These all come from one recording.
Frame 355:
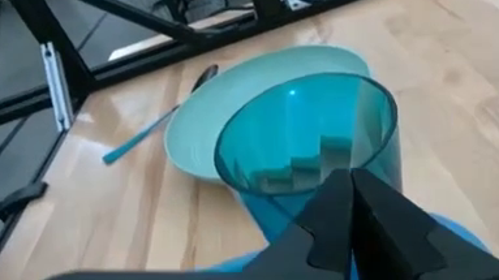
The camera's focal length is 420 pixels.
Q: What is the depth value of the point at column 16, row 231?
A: Roughly 51.1 centimetres from the viewpoint.
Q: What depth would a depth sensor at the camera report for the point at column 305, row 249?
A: Maybe 6.4 centimetres.
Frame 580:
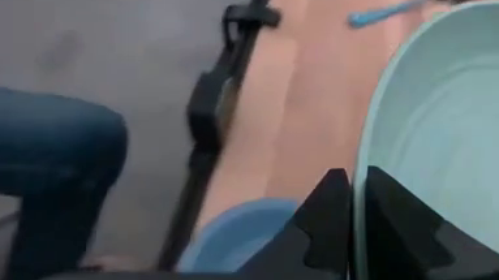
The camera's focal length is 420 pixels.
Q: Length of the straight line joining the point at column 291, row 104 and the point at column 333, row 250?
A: I get 34.7 centimetres.
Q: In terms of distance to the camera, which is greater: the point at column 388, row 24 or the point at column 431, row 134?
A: The point at column 388, row 24 is deeper.
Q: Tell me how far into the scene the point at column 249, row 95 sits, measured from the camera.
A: Roughly 41.3 centimetres from the viewpoint.
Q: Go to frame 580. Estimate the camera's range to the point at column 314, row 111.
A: It's 40.0 centimetres away.
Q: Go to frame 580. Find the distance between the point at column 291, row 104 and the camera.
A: Estimated at 40.5 centimetres.
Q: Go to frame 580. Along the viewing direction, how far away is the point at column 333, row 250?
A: 6.3 centimetres, roughly.
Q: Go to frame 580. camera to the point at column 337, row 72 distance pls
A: Depth: 42.9 centimetres.
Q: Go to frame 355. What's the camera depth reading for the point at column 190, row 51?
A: Around 73.6 centimetres.
